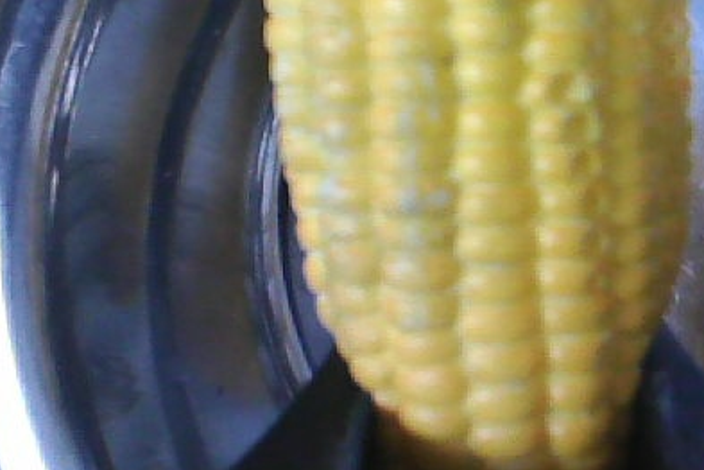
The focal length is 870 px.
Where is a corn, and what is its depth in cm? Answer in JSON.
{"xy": [473, 72], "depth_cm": 7.4}
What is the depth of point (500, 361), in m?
0.08
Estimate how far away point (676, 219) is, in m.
0.08
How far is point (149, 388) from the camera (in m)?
0.19
